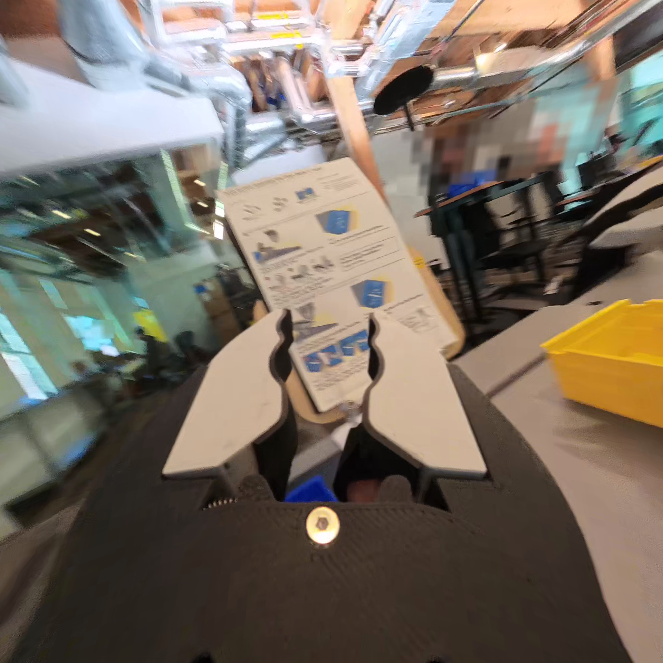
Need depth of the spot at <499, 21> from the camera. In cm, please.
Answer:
354 cm
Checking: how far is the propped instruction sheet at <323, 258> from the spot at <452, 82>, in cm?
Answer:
480 cm
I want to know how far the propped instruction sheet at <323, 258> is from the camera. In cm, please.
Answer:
49 cm
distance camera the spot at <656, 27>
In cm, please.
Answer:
393 cm
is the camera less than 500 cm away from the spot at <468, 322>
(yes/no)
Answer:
yes
